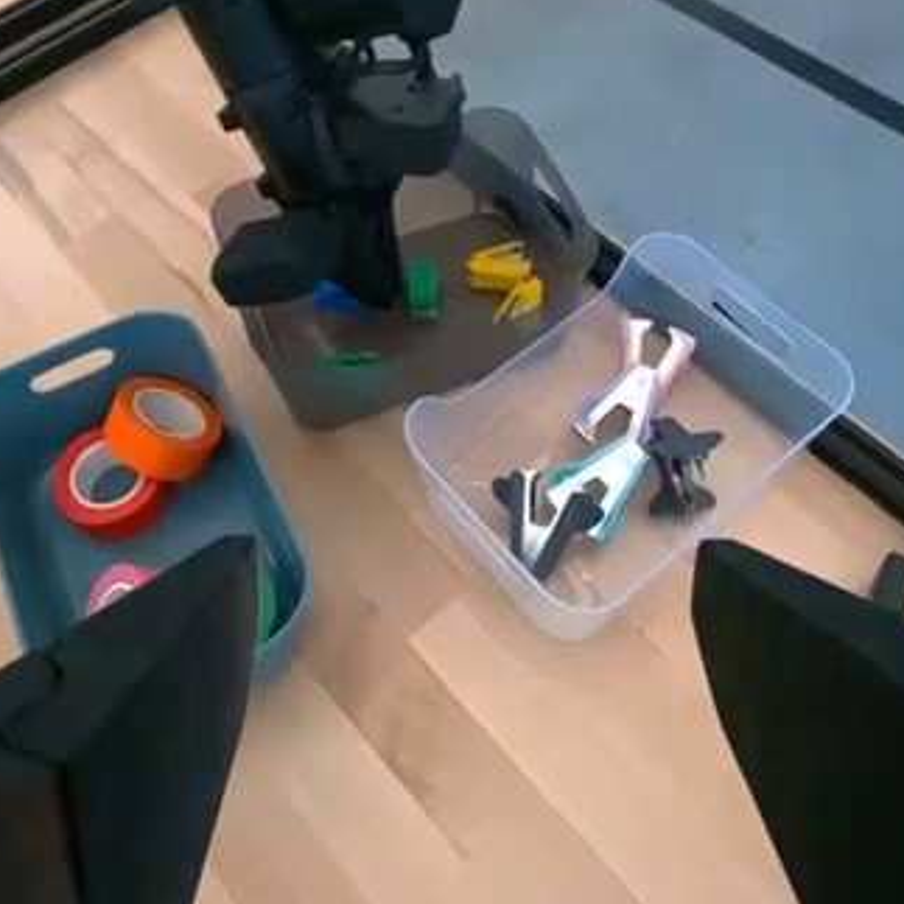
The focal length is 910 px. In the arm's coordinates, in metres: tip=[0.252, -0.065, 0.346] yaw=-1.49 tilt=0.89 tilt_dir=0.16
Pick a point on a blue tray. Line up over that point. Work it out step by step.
Blue tray: at (15, 424)
Where the gripper would land: (495, 856)
Error right in the picture ≈ -0.253 m
Error up in the picture ≈ 0.212 m
Picture right, in the arm's axes = (cos(yaw), sin(yaw)) = (cos(-1.49), sin(-1.49)) = (0.081, -0.997)
Picture up, in the arm's axes = (-sin(yaw), cos(yaw)) = (0.997, 0.081)
Move = error right × picture right + error up × picture up = -0.253 × (0.081, -0.997) + 0.212 × (0.997, 0.081) = (0.191, 0.269) m
Goal = tip + move = (0.252, -0.065) + (0.191, 0.269) = (0.443, 0.204) m
Length of the move = √(0.191² + 0.269²) = 0.330 m
Lined up before the move (within 0.02 m)? 0.330 ≥ 0.02, so no
